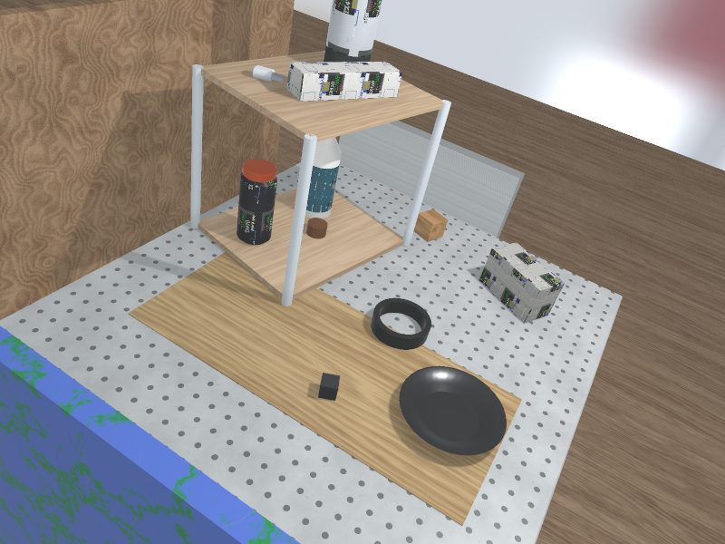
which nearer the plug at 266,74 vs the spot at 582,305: The plug at 266,74.
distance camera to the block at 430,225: 113cm.
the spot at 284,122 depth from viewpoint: 78cm.
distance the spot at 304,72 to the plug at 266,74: 8cm.
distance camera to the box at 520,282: 100cm.
